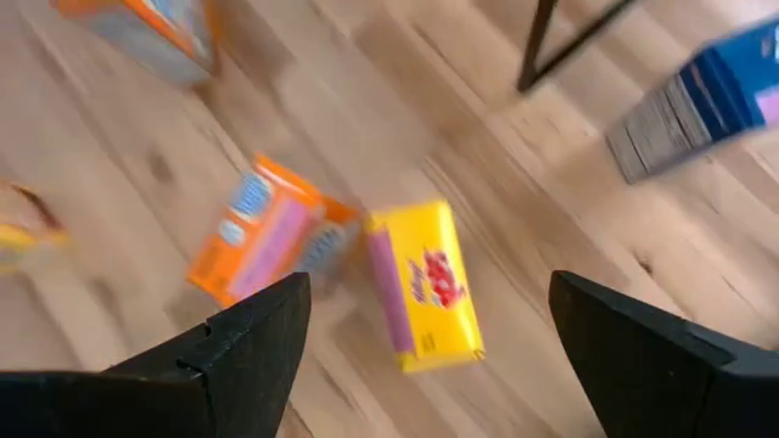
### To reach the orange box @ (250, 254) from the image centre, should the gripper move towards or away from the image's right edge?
away from

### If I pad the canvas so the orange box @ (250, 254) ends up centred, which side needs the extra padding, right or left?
left

